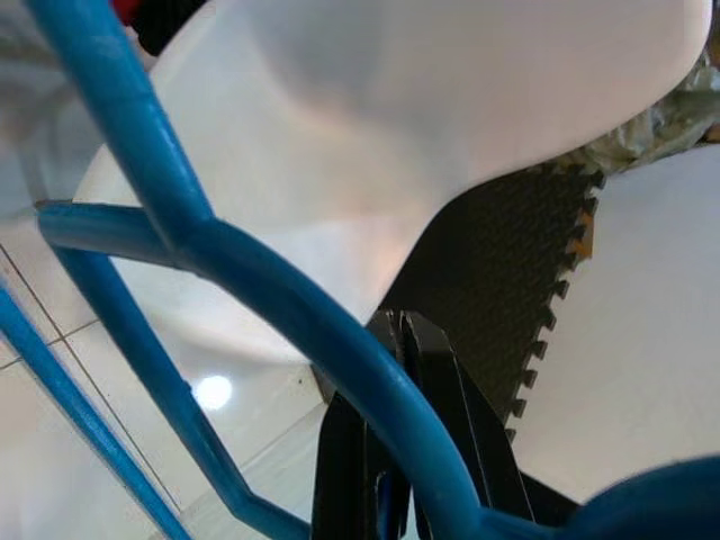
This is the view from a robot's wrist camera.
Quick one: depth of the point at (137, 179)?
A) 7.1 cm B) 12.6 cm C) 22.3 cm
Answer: A) 7.1 cm
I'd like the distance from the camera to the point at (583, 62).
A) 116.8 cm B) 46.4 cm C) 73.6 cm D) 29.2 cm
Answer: B) 46.4 cm
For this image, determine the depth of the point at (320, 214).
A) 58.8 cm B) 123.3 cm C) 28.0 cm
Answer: A) 58.8 cm
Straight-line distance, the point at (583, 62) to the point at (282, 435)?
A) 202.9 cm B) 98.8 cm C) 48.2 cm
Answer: B) 98.8 cm
